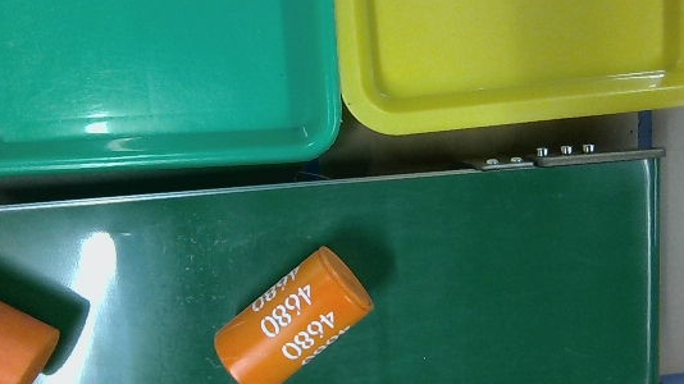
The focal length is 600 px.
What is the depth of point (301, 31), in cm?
38.3
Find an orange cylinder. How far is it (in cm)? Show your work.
Location: (318, 301)
Endpoints: (231, 374), (351, 273)
Size in the image = sqrt((351 - 231)^2 + (374 - 273)^2) = 157 px
Physical size ≈ 8.9 cm
Distance from the camera = focal length * physical size / size in the image = 600 * 8.9 / 157 = 34.0 cm
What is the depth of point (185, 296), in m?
0.352
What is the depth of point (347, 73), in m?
0.372
